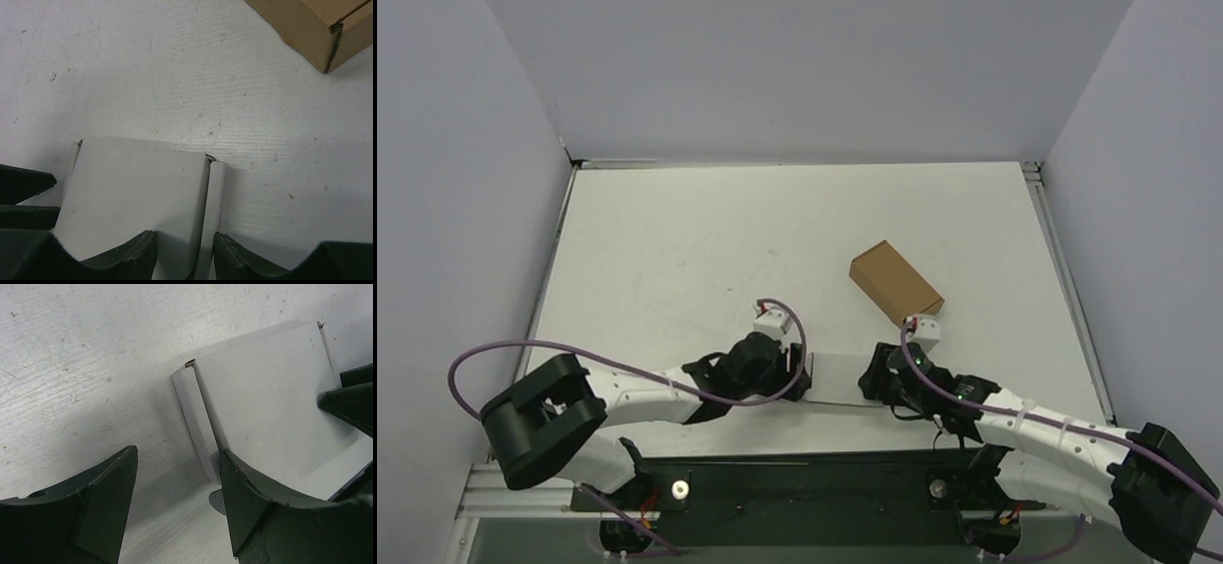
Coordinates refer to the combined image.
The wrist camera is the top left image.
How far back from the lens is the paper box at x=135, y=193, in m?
0.162 m

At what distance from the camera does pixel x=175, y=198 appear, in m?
0.149 m

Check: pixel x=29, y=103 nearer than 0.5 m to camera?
Yes

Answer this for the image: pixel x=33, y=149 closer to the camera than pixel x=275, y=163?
No

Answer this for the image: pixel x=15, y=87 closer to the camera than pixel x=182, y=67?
No

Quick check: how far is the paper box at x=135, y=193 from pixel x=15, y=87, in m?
0.260 m

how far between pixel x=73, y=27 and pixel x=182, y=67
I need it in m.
0.166 m

